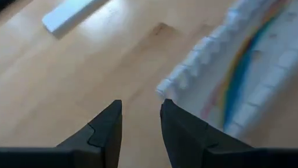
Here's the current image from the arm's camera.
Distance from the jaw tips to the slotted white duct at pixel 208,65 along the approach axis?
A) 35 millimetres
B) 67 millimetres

B

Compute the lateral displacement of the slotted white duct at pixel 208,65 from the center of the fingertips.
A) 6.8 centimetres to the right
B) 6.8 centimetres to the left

A

